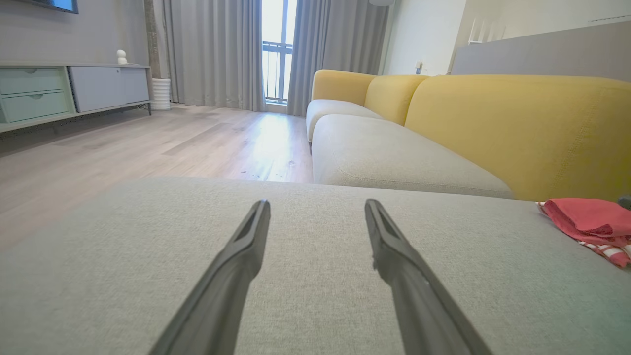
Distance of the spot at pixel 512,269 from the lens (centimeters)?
27.0

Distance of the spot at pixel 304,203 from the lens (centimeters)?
36.9

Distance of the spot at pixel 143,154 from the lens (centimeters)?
149.7

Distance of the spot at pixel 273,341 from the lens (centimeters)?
17.9

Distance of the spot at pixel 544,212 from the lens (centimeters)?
43.2

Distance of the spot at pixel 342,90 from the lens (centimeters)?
267.2

